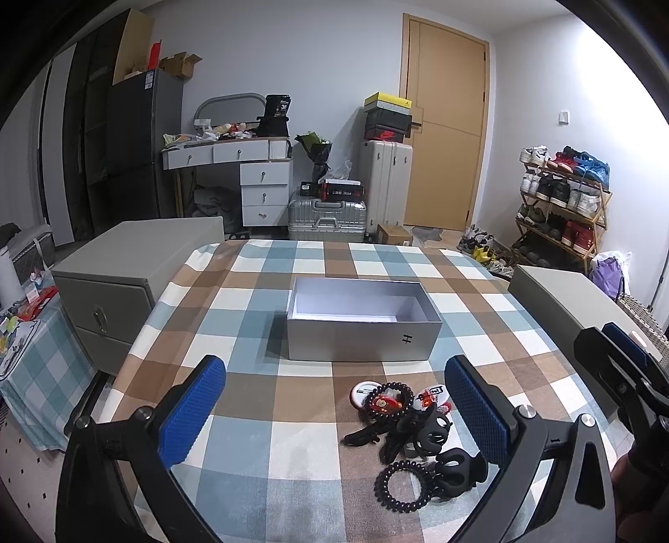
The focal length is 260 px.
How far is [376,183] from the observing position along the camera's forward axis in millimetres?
1621

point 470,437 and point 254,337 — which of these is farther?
point 254,337

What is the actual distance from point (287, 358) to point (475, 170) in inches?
101.20

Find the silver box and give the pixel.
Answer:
(362, 320)

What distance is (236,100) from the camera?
156.5 cm

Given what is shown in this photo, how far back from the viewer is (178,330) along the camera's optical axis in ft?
1.067

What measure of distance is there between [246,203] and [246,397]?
5.512 ft

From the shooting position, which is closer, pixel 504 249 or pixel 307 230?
pixel 307 230

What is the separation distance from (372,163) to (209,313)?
153.6 cm

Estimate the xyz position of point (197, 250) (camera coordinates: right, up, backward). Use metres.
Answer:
(-0.311, 0.079, -0.521)

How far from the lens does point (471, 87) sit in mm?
1617

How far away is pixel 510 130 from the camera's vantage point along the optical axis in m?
1.563

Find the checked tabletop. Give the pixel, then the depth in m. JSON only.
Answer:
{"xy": [251, 422], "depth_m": 0.223}

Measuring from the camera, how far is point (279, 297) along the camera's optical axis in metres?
0.424

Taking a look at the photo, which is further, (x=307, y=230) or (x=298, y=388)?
(x=307, y=230)

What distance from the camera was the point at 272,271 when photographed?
0.500m

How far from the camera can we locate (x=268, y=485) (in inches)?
6.61

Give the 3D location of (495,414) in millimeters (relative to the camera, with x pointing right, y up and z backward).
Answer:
(52, -42, -64)

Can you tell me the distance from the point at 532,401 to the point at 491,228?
231.3 cm
